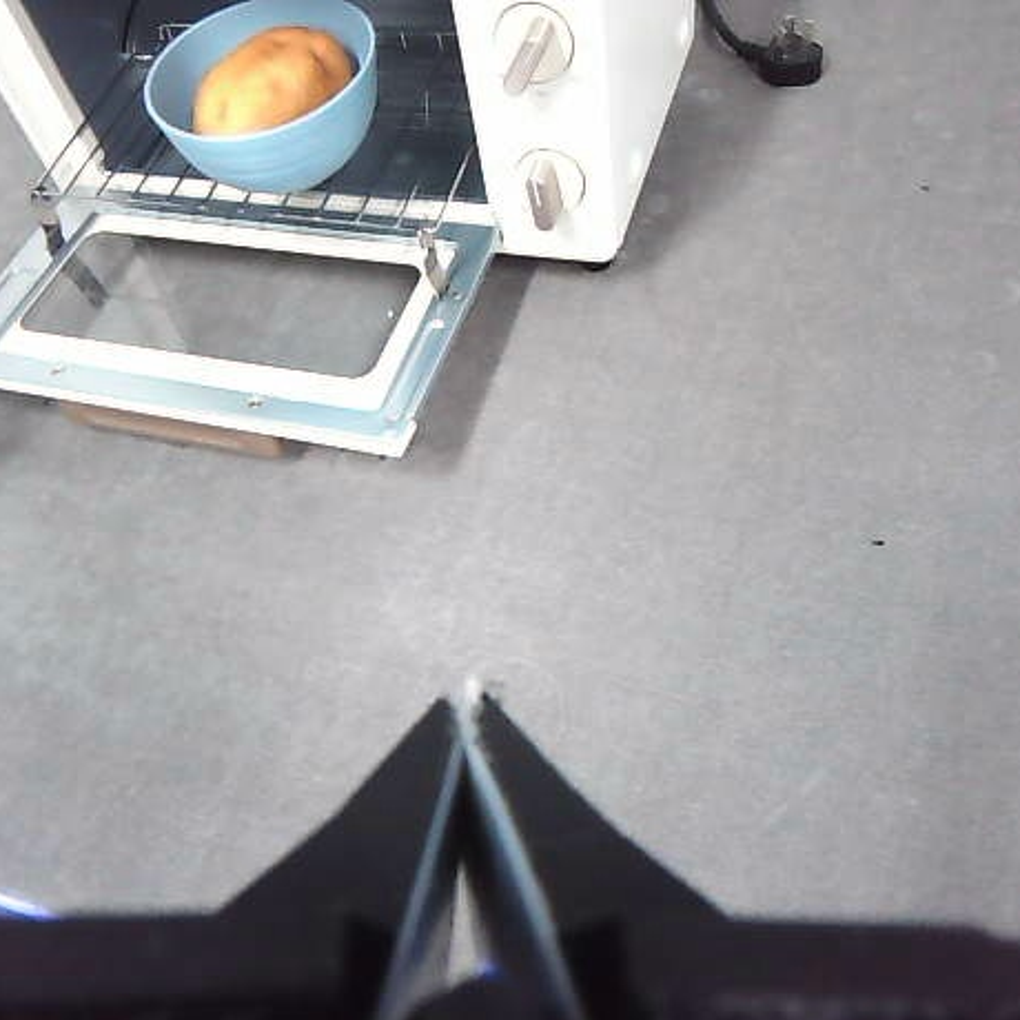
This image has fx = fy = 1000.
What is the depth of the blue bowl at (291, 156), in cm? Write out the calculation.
Physical size ≈ 11.5 cm
Opposite edges: (145, 96), (375, 96)
Size in pixels = 375 - 145 = 230 px
Distance from the camera = focal length * physical size / size in pixels = 1000 * 11.5 / 230 = 50.0 cm
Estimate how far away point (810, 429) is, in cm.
49.7
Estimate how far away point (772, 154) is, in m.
0.608
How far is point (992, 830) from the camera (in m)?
0.385
